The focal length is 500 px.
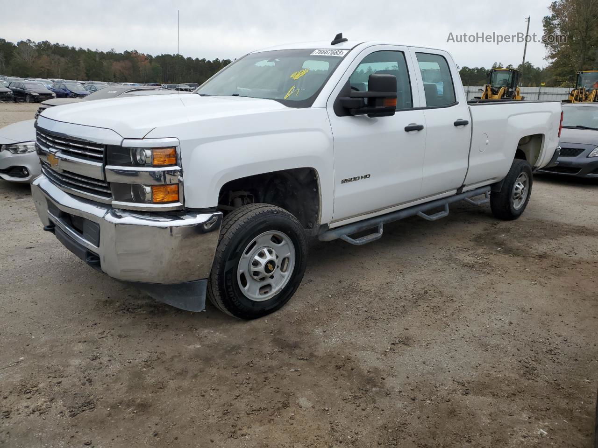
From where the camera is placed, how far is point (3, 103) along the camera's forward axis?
31141mm

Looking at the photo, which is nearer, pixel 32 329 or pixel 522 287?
pixel 32 329

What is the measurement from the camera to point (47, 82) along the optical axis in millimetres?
43656

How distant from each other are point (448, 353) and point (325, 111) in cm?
192

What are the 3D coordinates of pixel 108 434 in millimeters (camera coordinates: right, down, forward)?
(-943, 1043, 2465)

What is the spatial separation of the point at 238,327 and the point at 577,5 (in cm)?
5381

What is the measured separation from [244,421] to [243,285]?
1131 mm

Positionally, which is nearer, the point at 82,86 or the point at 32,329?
the point at 32,329

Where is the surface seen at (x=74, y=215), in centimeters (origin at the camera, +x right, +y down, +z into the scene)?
(-150, -6, 333)

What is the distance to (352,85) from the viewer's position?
4.09 meters

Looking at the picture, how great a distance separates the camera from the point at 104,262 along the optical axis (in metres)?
3.13

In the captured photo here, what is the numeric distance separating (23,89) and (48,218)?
3485 cm

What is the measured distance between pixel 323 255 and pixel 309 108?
1.85 meters

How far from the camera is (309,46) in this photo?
4.45 meters

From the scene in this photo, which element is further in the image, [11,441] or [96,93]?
[96,93]

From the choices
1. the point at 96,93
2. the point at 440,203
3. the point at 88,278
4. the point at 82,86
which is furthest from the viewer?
the point at 82,86

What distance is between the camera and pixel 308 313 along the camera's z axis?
150 inches

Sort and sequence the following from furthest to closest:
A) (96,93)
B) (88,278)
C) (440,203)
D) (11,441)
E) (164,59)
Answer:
(164,59) → (96,93) → (440,203) → (88,278) → (11,441)

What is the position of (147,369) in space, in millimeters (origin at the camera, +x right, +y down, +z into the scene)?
(-919, 885, 3023)

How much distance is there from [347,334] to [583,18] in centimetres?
5341

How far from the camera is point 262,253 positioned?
3.54 meters

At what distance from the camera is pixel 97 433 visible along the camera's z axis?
8.11ft

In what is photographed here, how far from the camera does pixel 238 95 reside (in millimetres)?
4238
